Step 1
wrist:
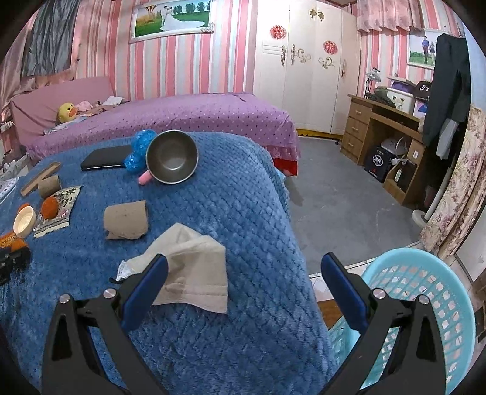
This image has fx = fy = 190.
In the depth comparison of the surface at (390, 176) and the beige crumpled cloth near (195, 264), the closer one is the beige crumpled cloth near (195, 264).
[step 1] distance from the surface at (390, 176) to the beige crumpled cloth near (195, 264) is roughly 6.1 feet
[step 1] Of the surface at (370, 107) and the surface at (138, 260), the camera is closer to the surface at (138, 260).
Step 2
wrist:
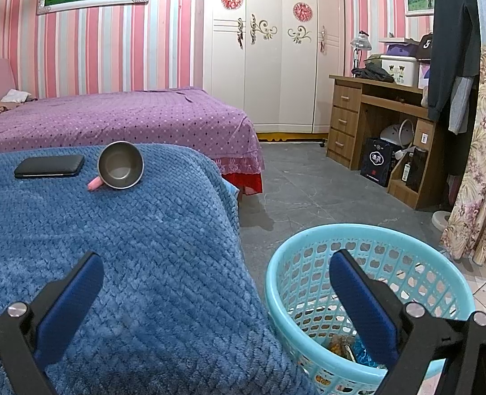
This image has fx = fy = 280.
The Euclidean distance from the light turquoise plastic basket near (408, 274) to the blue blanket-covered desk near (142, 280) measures 1.1 feet.
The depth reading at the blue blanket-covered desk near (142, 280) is 0.8 feet.
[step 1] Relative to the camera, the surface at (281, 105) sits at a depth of 7.1 feet.
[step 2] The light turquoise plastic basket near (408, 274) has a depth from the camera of 1.1 feet.
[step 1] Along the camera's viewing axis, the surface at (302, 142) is 7.1 feet out.
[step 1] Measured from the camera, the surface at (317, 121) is 7.6 feet away.
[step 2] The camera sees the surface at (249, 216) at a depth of 4.6 feet.
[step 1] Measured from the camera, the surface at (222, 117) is 3.0 feet away.
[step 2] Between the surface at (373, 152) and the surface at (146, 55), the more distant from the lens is the surface at (146, 55).
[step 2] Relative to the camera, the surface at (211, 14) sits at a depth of 6.9 feet.
